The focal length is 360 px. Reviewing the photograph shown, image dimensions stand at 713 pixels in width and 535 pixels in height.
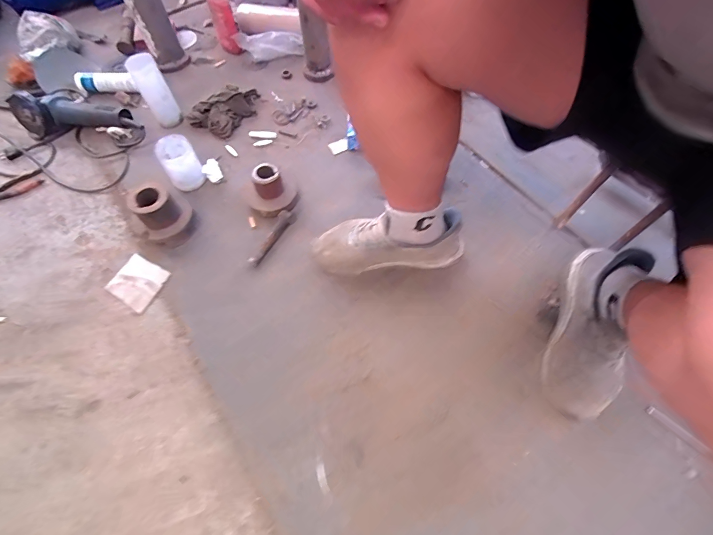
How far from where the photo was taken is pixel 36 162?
948 millimetres

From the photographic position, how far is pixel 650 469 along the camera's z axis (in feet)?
1.904

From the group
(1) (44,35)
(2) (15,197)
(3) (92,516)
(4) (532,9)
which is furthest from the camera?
(1) (44,35)

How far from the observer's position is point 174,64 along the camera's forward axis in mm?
1118

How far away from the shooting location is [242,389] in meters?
0.647

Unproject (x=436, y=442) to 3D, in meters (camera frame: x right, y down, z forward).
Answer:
(0.134, 0.293, 0.599)

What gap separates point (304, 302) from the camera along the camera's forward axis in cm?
71.5

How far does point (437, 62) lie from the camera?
350 millimetres

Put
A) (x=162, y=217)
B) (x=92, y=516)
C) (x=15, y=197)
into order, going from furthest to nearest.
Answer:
(x=15, y=197)
(x=162, y=217)
(x=92, y=516)

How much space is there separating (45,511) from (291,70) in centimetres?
115.0

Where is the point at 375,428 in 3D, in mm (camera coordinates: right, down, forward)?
(32, 272, 606)

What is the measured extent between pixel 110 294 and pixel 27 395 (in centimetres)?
22.1

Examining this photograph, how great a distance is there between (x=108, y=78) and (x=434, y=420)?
4.029 ft

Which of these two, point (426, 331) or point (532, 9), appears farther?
point (426, 331)

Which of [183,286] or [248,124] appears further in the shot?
[248,124]

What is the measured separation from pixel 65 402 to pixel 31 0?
153.4 centimetres

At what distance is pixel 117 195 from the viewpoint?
2.887 ft

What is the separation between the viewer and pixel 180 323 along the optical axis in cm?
71.5

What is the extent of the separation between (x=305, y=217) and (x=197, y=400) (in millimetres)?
425

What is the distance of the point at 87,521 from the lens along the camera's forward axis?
0.560 meters

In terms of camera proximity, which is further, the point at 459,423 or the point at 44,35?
the point at 44,35

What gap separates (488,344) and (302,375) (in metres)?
0.353

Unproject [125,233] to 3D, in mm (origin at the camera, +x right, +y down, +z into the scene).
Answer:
(-535, -78, 828)
